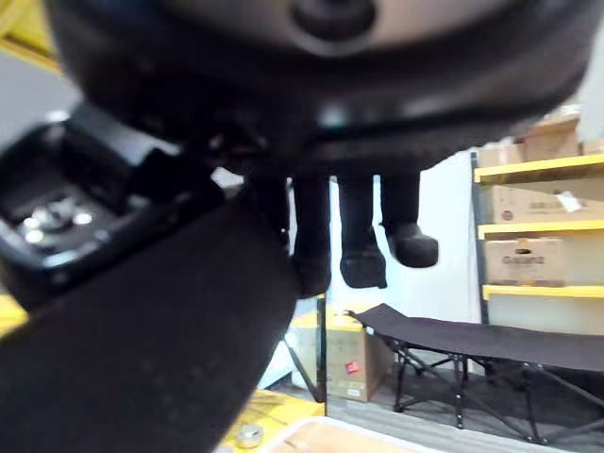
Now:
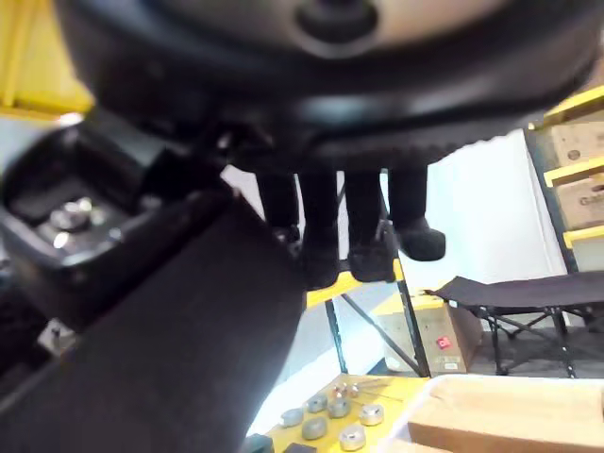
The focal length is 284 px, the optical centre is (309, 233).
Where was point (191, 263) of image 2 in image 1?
moved
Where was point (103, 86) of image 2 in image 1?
on the gripper
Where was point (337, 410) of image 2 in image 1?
hidden
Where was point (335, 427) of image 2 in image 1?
hidden
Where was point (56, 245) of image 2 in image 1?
moved
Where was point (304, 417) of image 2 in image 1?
hidden
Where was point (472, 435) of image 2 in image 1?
out of view
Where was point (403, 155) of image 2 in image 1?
on the gripper
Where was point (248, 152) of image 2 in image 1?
on the gripper
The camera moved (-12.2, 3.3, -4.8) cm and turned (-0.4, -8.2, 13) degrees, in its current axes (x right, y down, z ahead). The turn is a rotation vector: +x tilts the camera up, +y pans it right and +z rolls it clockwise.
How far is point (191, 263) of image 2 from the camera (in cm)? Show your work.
Match in image 1: it moved, so can't triangulate
Depth: about 5.7 cm
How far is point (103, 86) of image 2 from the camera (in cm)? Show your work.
Match in image 1: it moves with the camera, so can't triangulate
Depth: about 5.1 cm
